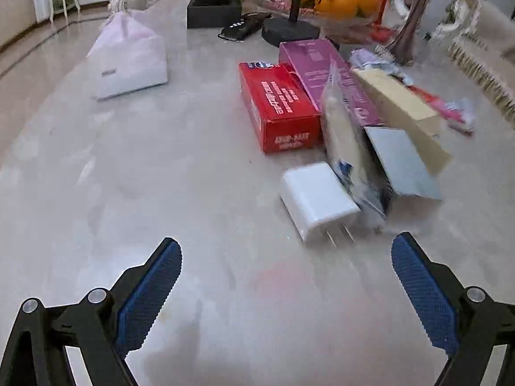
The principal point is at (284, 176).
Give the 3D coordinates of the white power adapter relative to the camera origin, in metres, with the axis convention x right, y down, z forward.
[0.020, 0.020, 0.163]
